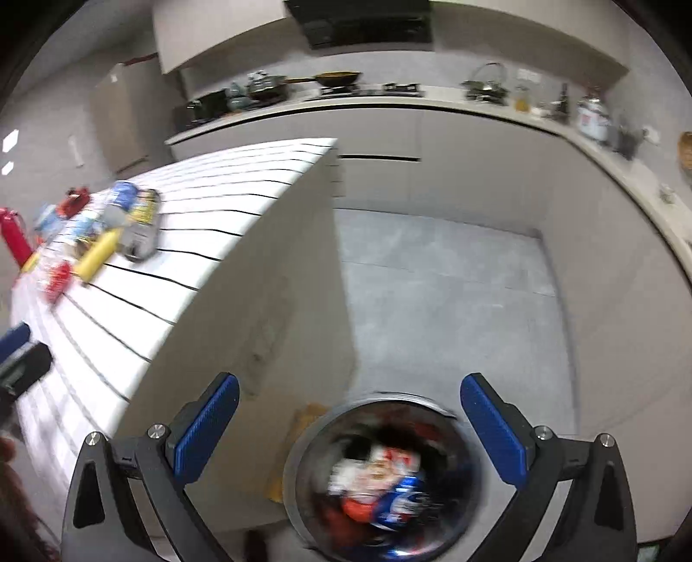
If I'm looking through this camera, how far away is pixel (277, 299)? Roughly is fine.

~41cm

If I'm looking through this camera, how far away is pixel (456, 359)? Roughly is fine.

~104cm

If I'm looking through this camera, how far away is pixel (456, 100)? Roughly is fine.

~109cm

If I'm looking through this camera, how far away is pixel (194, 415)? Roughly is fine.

~7cm

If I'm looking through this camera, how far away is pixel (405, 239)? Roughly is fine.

~156cm

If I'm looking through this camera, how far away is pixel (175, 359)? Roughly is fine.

~20cm

